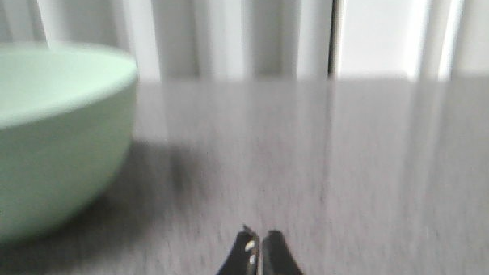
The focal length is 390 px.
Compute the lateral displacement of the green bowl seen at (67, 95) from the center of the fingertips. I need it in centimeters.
17.2 centimeters left or so.
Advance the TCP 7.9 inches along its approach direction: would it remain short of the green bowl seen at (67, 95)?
yes
